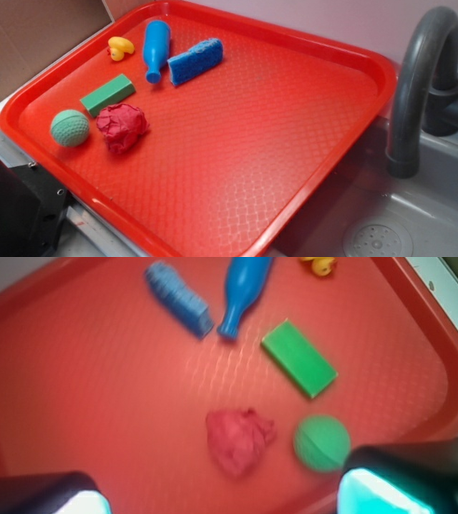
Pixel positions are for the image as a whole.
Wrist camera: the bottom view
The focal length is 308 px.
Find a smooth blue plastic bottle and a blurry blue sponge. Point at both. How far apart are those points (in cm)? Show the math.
Smooth blue plastic bottle: at (248, 269), depth ≈ 26.3 cm
Blurry blue sponge: at (177, 299), depth ≈ 26.7 cm
Offset in the image plane ≈ 6.6 cm
Depth offset = 26.7 - 26.3 = 0.4 cm
Total distance = sqrt(offset in the image plane^2 + depth offset^2) = sqrt(6.6^2 + 0.4^2) = 6.6 cm
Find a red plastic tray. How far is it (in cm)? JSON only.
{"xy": [411, 316], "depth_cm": 26.9}
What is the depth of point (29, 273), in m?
0.29
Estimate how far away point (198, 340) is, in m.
0.28
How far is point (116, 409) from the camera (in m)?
0.27
